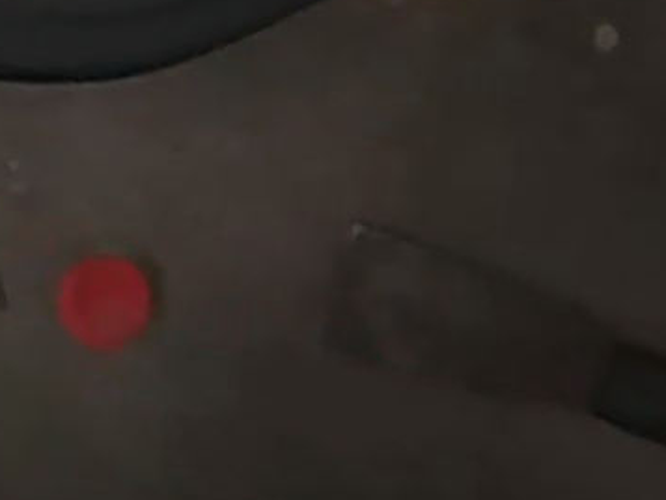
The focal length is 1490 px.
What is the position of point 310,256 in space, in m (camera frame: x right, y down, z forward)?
(-0.008, 0.003, 0.553)

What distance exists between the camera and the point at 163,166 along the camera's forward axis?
54.8 centimetres

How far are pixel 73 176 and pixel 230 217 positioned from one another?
2.39 inches

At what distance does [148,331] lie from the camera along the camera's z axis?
0.56m

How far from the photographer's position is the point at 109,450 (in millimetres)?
565

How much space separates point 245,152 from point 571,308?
0.433 feet

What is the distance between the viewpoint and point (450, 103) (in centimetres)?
54.6

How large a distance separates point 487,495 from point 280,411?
8.6 cm

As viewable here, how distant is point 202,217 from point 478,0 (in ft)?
0.41

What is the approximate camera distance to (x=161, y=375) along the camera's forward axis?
0.56 metres

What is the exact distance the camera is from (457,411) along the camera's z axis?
559 millimetres

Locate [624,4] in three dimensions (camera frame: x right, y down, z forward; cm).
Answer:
(10.4, -8.8, 54.4)

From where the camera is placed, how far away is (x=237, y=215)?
1.803 ft

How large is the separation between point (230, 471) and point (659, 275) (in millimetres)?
175

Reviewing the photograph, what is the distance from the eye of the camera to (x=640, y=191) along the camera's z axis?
54.4 centimetres

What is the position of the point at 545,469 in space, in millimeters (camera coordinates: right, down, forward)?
(80, 83, 560)

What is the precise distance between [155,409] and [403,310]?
0.10 metres

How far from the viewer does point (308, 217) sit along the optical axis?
1.803 ft
